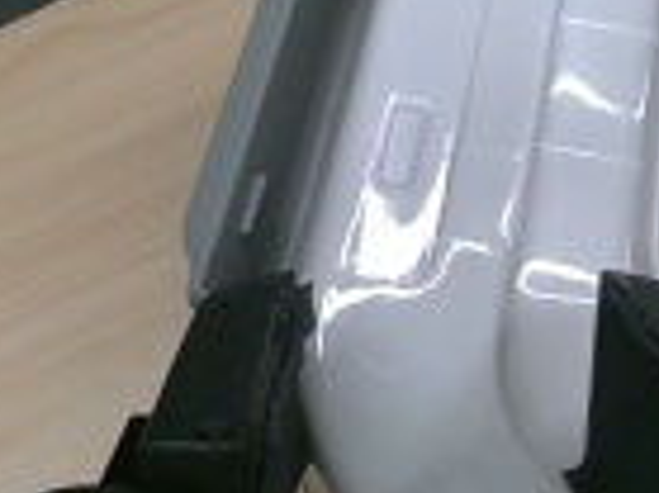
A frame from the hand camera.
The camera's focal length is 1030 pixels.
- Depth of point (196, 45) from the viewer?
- That's 30.6 centimetres.
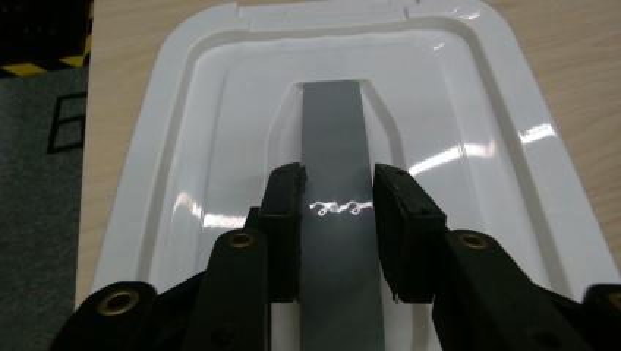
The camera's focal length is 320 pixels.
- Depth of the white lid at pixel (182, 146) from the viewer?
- That's 18.6 centimetres.
